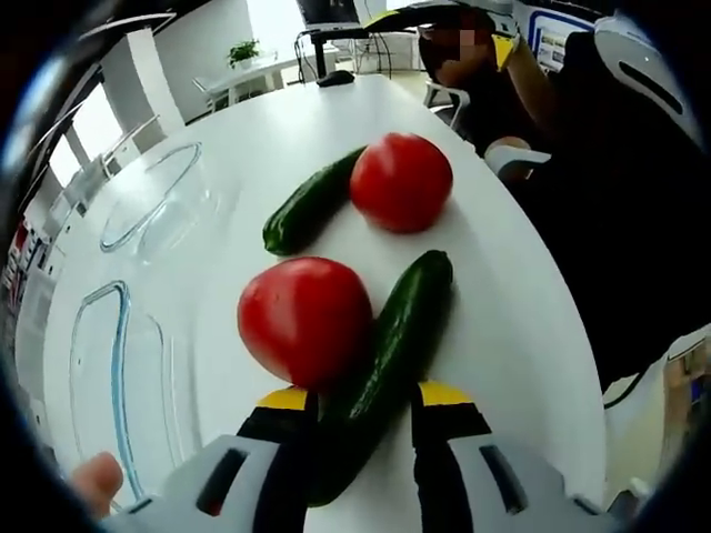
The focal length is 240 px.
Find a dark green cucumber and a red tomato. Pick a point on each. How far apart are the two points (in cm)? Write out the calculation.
Dark green cucumber: at (391, 333), depth ≈ 11.4 cm
Red tomato: at (304, 320), depth ≈ 9.4 cm
Gap in the image plane ≈ 4.0 cm
Depth gap = 11.4 - 9.4 = 2.0 cm
Straight-line distance = sqrt(gap in the image plane^2 + depth gap^2) = sqrt(4.0^2 + 2.0^2) = 4.5 cm
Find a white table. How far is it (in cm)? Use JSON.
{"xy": [500, 322], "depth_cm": 14.0}
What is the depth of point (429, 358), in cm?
13.3
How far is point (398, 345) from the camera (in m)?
0.11
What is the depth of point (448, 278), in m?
0.14
